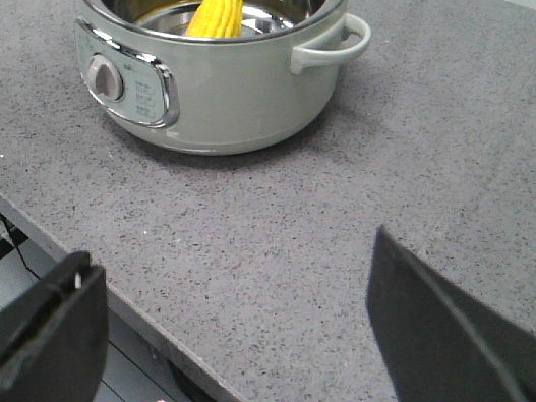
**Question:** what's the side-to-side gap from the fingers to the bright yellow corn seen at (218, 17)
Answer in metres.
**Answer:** left 0.012 m

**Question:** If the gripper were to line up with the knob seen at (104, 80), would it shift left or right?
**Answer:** left

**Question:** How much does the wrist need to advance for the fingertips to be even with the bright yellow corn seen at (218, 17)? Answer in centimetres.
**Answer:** 38.9 cm

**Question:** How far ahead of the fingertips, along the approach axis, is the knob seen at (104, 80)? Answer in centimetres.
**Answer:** 29.8 cm

